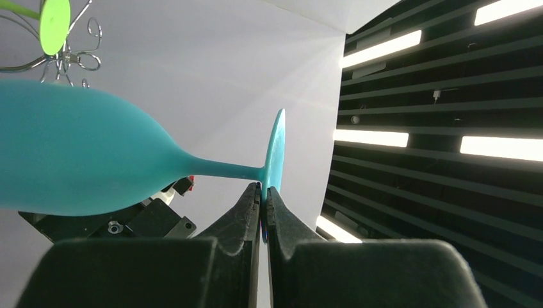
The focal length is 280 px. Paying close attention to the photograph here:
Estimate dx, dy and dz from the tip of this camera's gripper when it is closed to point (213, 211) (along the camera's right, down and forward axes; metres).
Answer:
(-0.150, 0.139, 0.646)

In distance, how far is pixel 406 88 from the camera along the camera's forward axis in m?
2.106

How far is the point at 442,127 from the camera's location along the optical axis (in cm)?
180.7

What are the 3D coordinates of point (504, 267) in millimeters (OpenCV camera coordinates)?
(1268, 586, 1454)

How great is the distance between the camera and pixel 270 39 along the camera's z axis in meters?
0.781

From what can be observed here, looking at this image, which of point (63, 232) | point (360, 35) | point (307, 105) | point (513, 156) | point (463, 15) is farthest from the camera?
point (360, 35)

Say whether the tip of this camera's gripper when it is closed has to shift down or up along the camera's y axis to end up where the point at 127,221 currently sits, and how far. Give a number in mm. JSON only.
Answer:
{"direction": "down", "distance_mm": 52}

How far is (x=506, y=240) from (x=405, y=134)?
2.936 ft

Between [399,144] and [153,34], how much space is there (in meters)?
1.969

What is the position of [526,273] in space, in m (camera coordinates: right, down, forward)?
(1.296, 0.578, 1.365)

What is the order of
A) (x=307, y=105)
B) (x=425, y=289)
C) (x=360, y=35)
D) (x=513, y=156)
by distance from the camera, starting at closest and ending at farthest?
(x=425, y=289) → (x=307, y=105) → (x=513, y=156) → (x=360, y=35)

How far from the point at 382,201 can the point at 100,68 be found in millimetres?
2232

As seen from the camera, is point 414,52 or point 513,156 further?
point 414,52

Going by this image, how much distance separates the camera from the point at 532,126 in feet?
4.525

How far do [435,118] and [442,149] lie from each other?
23.3 centimetres

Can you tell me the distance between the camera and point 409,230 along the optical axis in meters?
2.015

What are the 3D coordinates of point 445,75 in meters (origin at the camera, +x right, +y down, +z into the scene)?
(1.218, -0.553, 1.865)

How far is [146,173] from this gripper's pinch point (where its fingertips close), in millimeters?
61

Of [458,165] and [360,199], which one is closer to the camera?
[458,165]

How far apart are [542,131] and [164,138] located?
184.2 cm

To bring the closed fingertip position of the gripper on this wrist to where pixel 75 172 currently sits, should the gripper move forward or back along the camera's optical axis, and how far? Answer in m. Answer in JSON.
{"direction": "back", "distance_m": 0.022}

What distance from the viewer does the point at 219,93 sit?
0.752 meters

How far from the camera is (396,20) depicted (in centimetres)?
236.1

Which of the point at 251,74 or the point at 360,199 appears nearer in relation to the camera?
the point at 251,74

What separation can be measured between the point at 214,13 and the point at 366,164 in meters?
2.129

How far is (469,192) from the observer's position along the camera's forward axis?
1.682 metres

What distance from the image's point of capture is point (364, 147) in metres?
2.592
